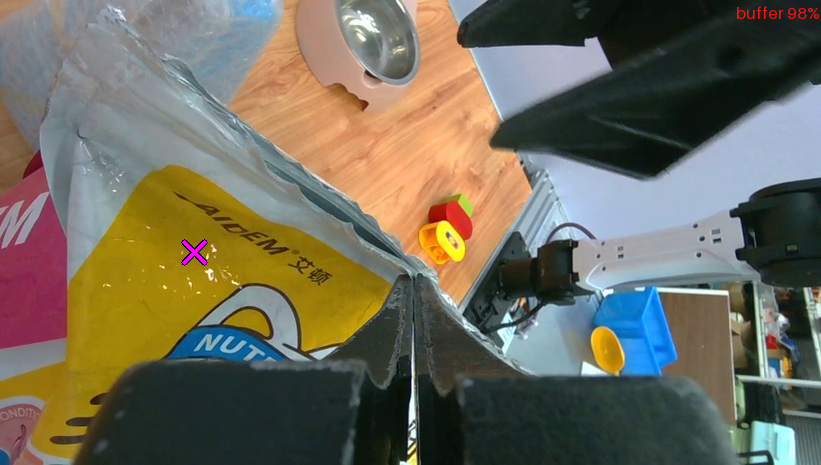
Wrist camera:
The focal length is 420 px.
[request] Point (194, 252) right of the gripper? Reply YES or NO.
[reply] NO
